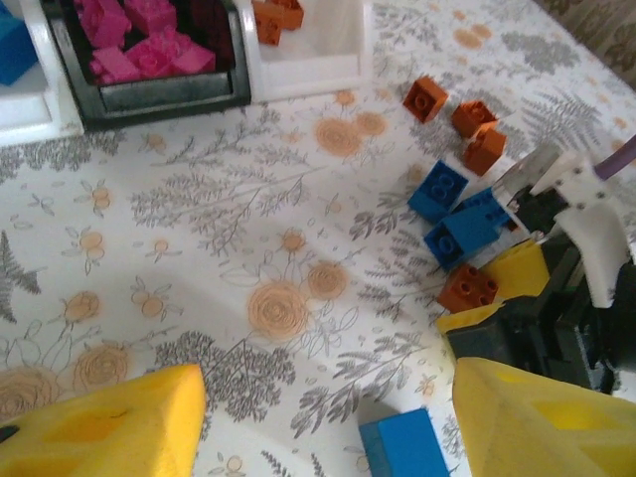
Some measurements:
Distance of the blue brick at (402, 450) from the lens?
201 mm
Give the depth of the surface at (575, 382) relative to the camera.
187 mm
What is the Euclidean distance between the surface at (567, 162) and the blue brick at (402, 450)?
171 mm
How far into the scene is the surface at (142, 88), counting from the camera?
267 mm
